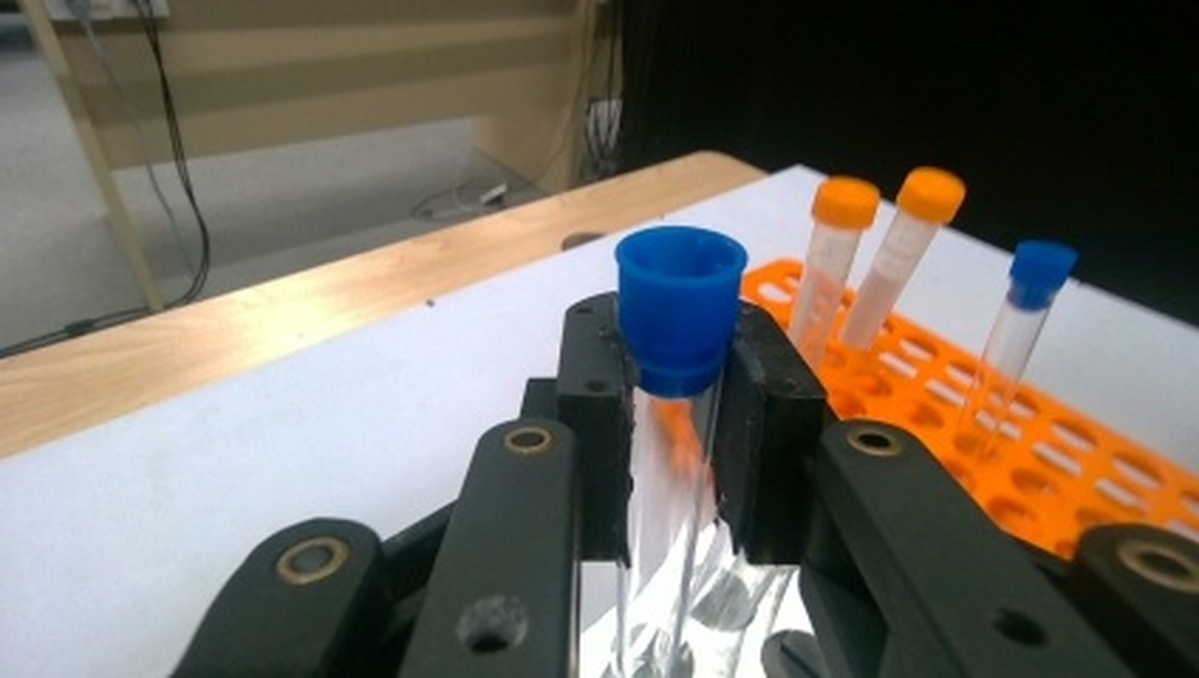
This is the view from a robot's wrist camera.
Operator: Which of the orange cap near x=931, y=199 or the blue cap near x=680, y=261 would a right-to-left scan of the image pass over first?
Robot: The orange cap
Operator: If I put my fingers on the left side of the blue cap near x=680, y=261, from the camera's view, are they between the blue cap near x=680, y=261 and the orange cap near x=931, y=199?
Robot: No
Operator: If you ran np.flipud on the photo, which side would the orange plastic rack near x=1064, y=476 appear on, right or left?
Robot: Right
